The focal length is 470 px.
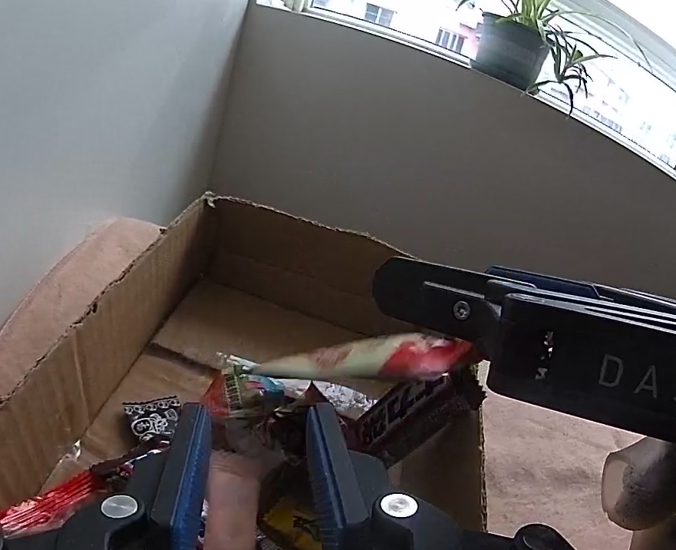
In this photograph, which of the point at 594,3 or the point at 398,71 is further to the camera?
the point at 594,3

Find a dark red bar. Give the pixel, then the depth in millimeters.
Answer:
(412,411), 208 millimeters

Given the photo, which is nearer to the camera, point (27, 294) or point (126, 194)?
point (27, 294)

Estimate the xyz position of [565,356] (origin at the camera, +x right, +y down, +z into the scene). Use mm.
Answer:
(45, 15, 84)

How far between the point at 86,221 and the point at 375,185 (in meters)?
0.549

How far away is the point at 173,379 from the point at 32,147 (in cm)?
14.2

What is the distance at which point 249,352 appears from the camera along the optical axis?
265 millimetres

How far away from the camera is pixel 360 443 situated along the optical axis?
21.8cm

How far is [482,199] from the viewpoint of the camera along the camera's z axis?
791 mm

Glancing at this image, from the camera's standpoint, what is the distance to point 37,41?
165 millimetres

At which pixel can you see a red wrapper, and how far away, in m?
(45, 507), 0.132 m

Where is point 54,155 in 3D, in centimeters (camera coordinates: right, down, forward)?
(-15.3, -6.8, 21.9)

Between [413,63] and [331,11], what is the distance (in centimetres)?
80.5

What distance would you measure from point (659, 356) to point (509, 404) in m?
0.255

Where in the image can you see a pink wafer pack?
(233, 515)

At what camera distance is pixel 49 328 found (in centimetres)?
21.7

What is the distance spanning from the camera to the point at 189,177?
0.599 metres

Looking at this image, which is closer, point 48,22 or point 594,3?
point 48,22

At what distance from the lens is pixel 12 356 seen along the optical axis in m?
0.190

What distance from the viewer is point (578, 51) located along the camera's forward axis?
0.617m
